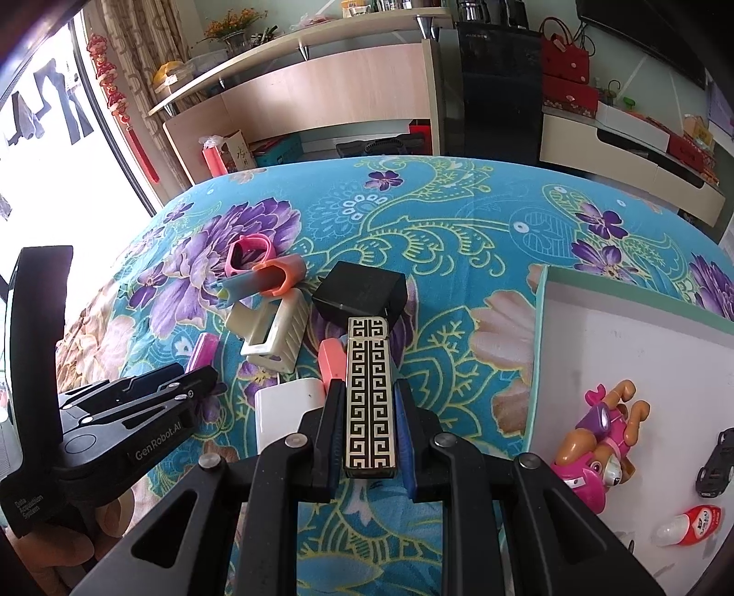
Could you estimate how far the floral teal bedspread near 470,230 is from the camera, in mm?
222
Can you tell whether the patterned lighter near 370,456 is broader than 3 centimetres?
No
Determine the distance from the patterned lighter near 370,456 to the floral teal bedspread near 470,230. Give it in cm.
20.0
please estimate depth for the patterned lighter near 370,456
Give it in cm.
9.0
